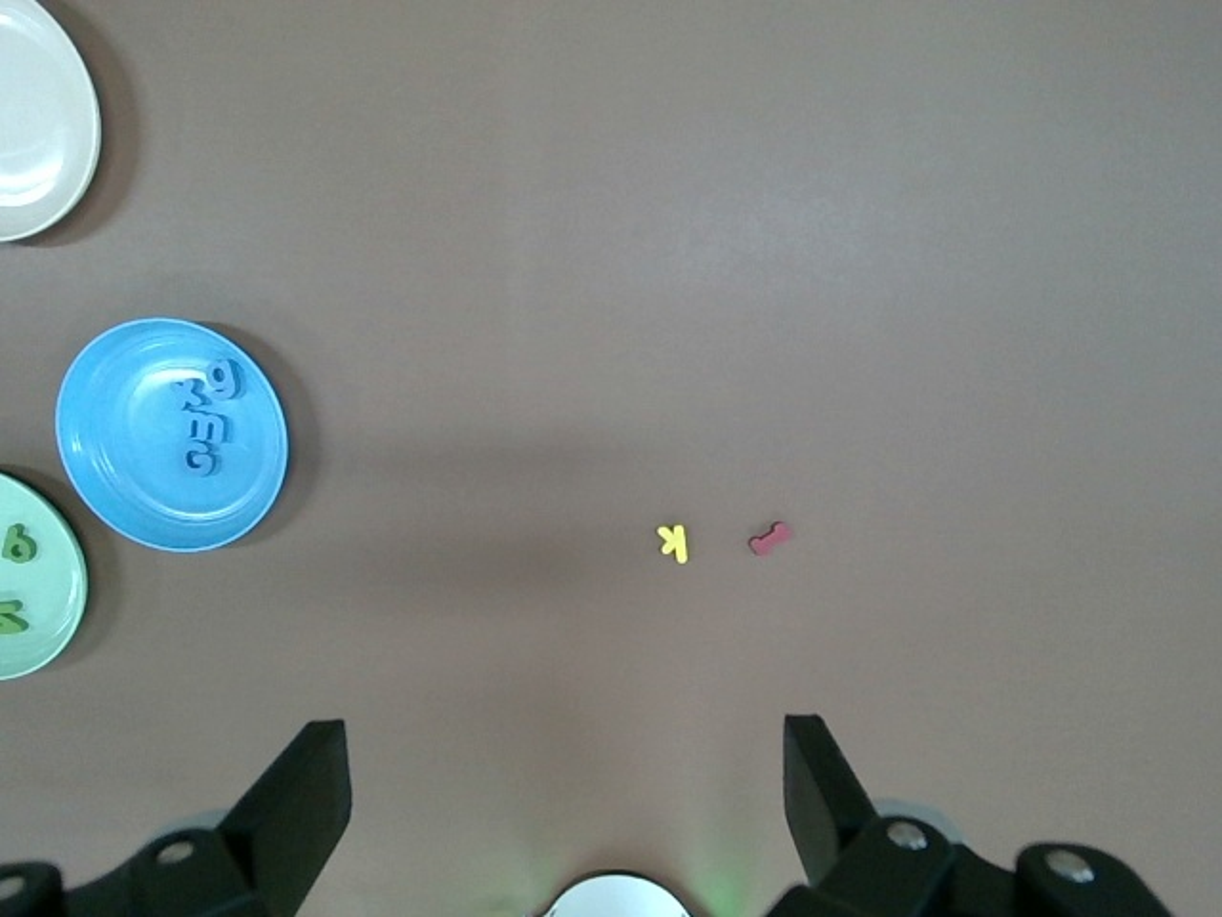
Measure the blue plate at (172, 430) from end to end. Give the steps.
Actual size ≈ 19.6 cm
Opposite edges: (172, 319), (172, 549)
Apparent size = 549 - 319 = 230 px
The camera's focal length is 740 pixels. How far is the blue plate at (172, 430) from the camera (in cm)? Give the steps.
Depth = focal length * actual size / apparent size = 740 * 19.6 / 230 = 63.1 cm
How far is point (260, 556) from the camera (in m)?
0.659
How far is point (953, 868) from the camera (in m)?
0.098
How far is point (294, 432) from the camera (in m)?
0.635
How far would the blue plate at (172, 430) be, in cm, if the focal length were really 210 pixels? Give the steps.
Depth = focal length * actual size / apparent size = 210 * 19.6 / 230 = 17.9 cm
